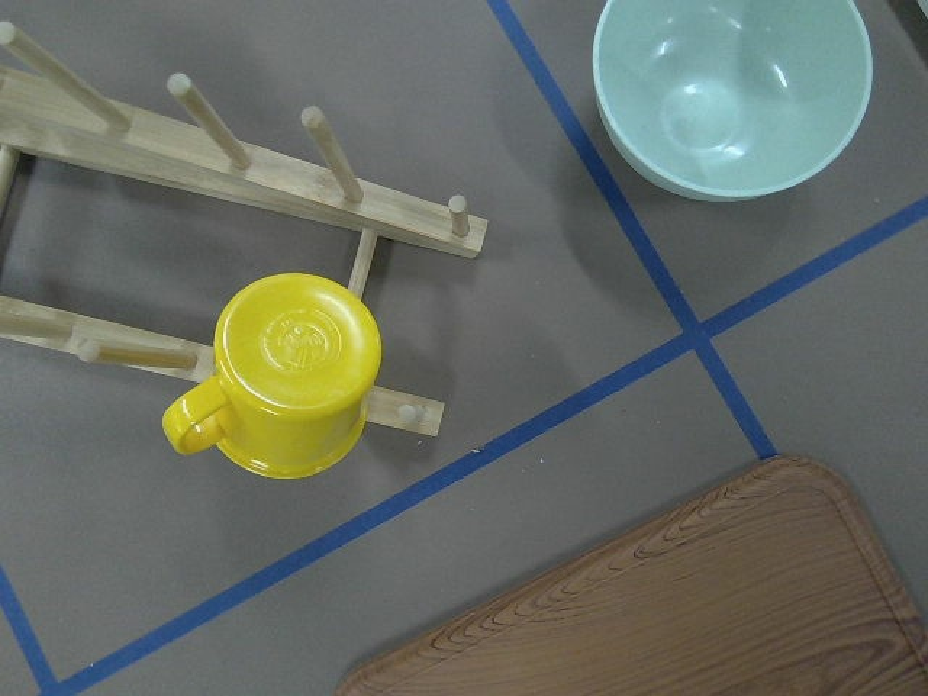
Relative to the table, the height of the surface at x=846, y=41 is 5.1cm.
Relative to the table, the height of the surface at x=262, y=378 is 11.4cm.
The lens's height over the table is 37.0cm.
